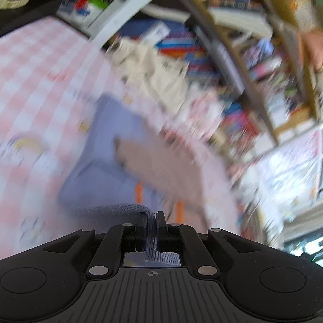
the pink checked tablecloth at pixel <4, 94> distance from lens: 18.8 centimetres
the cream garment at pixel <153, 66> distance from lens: 51.5 centimetres
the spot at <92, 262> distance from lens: 6.1 centimetres
